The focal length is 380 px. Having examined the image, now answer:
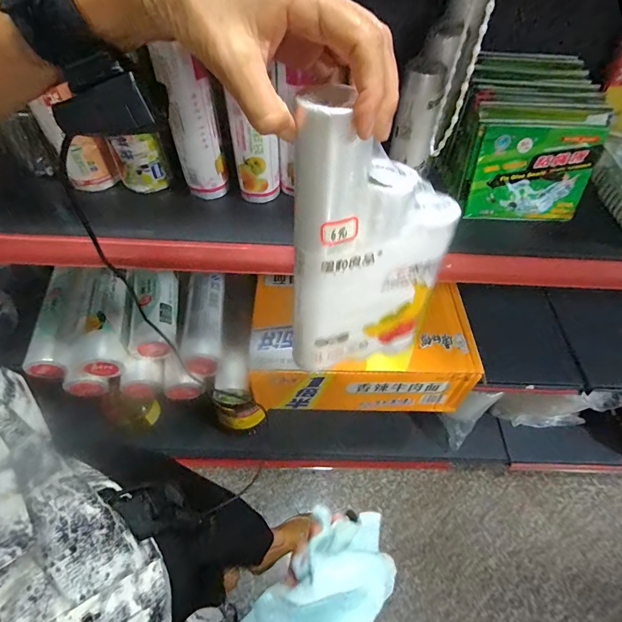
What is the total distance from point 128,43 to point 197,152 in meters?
0.265

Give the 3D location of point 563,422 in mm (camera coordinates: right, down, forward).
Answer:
(743, 329, 1111)

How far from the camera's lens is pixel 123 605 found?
248 mm

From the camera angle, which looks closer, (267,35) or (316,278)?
(267,35)

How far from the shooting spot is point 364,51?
0.187 metres

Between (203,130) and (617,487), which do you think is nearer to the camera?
(203,130)

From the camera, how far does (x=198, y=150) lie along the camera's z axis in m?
0.488

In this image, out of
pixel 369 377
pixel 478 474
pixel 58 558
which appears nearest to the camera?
pixel 58 558

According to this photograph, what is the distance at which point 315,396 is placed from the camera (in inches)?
28.18

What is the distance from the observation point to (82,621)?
0.223 m

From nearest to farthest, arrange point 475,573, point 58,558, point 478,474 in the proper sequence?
point 58,558 → point 475,573 → point 478,474

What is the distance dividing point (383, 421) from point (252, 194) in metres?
0.823

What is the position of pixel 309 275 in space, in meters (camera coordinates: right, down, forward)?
(-0.002, -0.028, 0.295)

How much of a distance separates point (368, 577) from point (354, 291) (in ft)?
0.800

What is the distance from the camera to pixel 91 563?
0.810 feet

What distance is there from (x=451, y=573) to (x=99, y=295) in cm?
115.5

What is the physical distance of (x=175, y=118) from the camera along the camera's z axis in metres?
0.447

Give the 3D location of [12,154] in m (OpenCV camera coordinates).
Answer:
(-0.422, -0.221, 0.532)

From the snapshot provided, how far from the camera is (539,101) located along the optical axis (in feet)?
1.577

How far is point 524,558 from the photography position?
41.86 inches

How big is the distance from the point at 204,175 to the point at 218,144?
4.6 cm

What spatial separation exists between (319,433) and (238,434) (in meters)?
0.248

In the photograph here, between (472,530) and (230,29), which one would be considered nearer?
(230,29)
